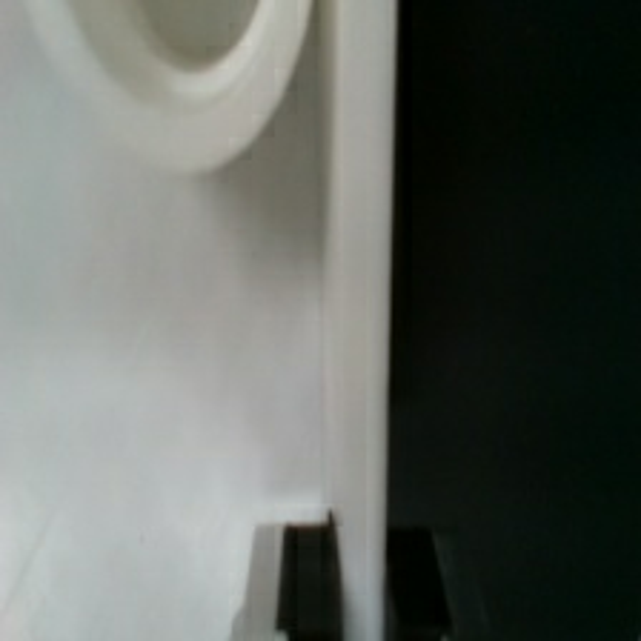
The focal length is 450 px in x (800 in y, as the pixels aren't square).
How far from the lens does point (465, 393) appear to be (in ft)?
0.43

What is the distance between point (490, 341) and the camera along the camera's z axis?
0.13 m

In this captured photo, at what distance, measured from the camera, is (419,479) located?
0.14 metres

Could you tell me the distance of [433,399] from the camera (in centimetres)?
13.1

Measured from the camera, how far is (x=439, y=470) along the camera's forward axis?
0.14 m

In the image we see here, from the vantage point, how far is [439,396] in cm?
13.1
